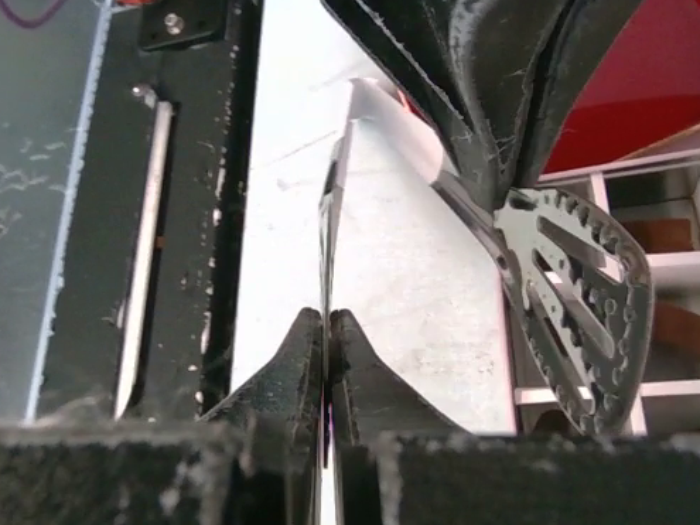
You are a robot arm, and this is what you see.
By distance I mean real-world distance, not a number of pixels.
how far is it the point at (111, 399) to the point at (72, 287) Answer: about 8.5 centimetres
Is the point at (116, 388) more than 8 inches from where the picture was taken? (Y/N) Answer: Y
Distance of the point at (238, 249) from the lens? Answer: about 37.7 centimetres
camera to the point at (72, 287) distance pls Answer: about 40.0 centimetres
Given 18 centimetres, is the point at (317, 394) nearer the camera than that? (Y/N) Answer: Y
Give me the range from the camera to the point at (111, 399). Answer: about 36.5 centimetres
